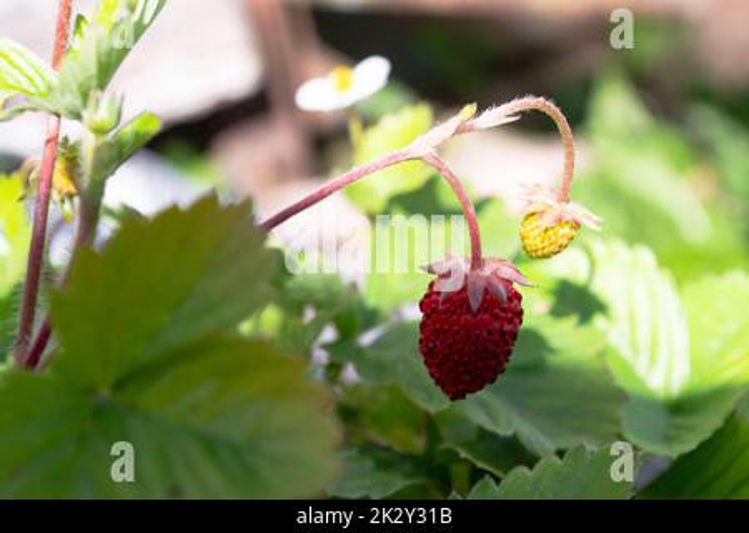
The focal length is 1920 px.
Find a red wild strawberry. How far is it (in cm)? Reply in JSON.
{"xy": [470, 323], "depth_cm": 21.6}
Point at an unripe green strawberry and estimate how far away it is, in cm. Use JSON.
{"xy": [546, 235], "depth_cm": 22.4}
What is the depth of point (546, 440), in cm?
24.6
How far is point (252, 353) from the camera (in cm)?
17.8
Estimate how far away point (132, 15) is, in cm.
20.1
